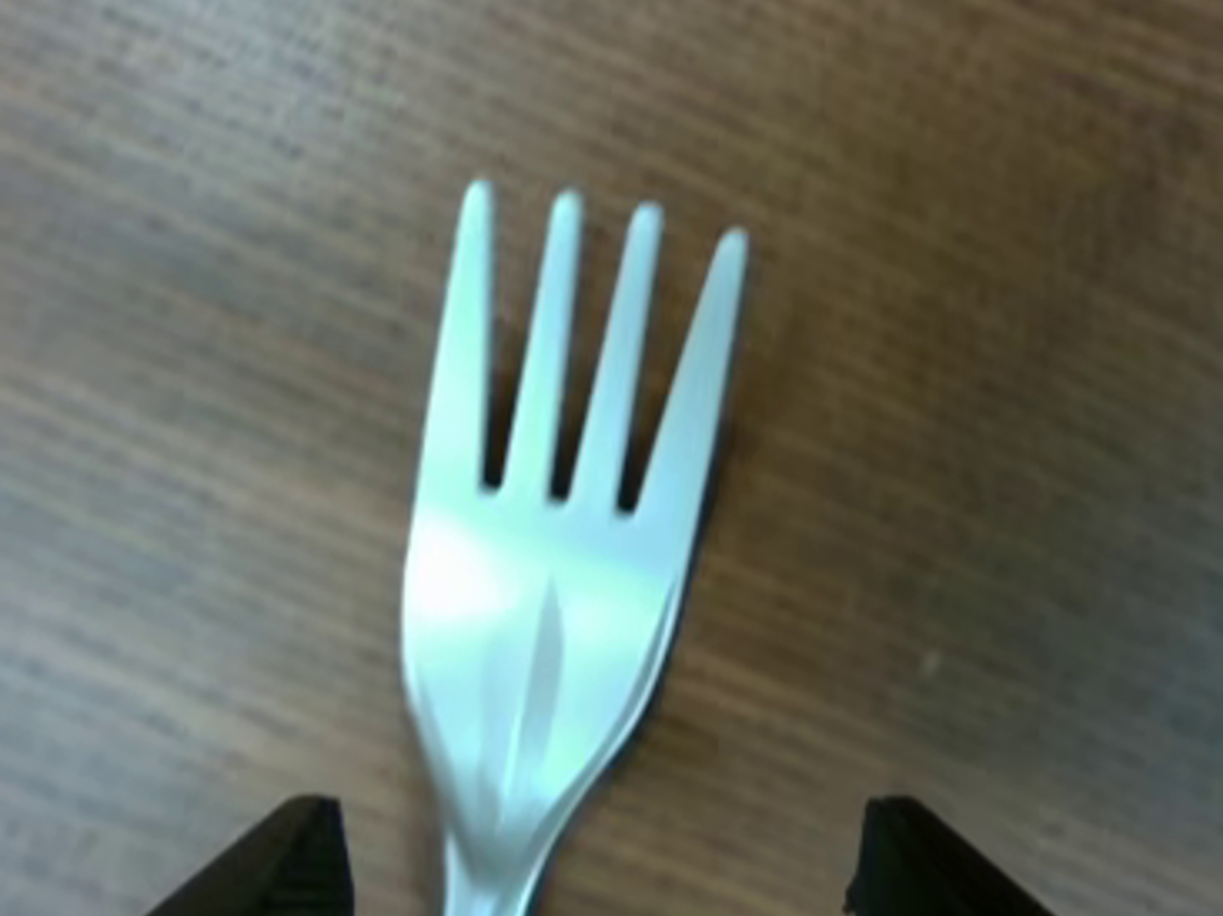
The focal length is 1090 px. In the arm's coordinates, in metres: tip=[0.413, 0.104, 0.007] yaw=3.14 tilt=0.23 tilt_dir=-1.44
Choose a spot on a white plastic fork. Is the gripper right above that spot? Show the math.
White plastic fork: at (539, 576)
Going straight down, the gripper lands at: (610, 764)
Gap right in the picture ≈ -0.007 m
Gap up in the picture ≈ 0.020 m
Picture right, in the arm's axes = (cos(yaw), sin(yaw)) = (cos(3.14), sin(3.14)) = (-1.000, 0.002)
Picture up, in the arm's axes = (-sin(yaw), cos(yaw)) = (-0.002, -1.000)
Move = gap right × picture right + gap up × picture up = -0.007 × (-1.000, 0.002) + 0.020 × (-0.002, -1.000) = (0.007, -0.020) m
New position = tip + move = (0.413, 0.104) + (0.007, -0.020) = (0.420, 0.084) m
Distance to move = √(0.007² + (-0.020)²) = 0.021 m
Lined up (within 0.02 m)? 0.021 ≥ 0.02, so no
